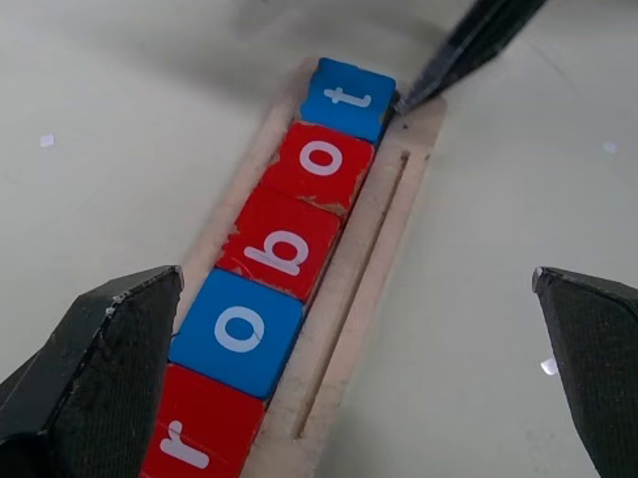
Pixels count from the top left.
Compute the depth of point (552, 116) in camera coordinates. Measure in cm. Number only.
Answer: 20.2
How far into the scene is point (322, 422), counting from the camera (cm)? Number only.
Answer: 14.3
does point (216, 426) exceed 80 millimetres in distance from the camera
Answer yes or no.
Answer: Yes
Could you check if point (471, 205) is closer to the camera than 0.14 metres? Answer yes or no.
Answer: No
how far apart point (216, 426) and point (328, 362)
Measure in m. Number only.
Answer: 0.038
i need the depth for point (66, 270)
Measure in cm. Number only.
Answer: 16.5
